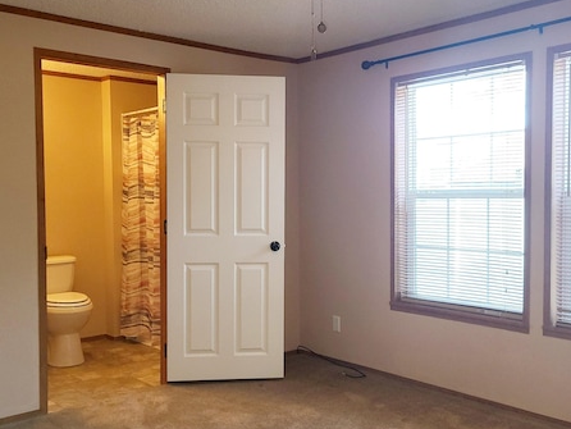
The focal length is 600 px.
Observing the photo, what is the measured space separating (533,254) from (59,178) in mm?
3849

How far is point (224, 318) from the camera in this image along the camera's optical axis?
4076 mm

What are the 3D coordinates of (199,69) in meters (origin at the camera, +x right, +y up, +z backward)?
(-0.62, 1.03, -4.28)

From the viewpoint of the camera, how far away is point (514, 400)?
3.45 m

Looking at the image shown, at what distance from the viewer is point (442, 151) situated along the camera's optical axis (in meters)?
3.82

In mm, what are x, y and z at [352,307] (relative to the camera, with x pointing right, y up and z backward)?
(500, -695, -4414)

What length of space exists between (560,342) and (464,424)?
2.27 ft

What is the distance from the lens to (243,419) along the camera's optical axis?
3.36 metres

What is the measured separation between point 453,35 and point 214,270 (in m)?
2.18

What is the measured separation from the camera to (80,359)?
457 centimetres

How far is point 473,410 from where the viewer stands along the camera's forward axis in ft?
11.4

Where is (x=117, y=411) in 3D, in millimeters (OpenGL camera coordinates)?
(-998, -1169, -3510)

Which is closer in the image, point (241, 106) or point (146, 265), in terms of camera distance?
point (241, 106)

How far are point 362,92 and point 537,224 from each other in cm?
159

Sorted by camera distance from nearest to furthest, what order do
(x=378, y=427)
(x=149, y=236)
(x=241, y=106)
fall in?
(x=378, y=427) < (x=241, y=106) < (x=149, y=236)

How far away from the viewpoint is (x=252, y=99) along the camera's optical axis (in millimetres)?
4101

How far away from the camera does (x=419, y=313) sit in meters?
3.95

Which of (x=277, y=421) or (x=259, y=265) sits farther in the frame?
(x=259, y=265)

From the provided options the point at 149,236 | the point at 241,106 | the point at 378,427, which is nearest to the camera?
the point at 378,427

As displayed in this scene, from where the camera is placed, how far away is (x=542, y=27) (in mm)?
3285

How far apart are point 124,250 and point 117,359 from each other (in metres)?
1.00

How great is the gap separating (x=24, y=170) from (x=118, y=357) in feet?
6.29

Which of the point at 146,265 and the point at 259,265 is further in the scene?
the point at 146,265
